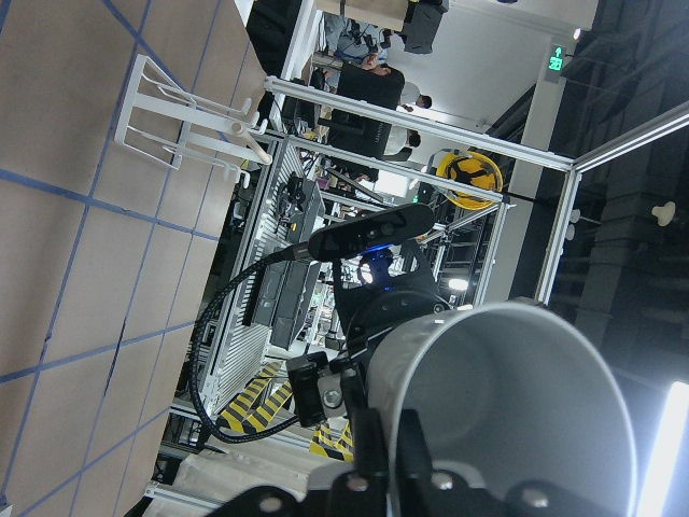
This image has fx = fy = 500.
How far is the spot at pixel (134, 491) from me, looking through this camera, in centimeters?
125.6 cm.

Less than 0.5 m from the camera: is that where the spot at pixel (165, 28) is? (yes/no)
No.

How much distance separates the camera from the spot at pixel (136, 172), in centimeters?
80.2 cm.

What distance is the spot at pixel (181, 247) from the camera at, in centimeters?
111.1 cm.

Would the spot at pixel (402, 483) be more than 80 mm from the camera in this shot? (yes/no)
Yes.

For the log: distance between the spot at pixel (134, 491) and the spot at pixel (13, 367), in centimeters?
78.1 cm.

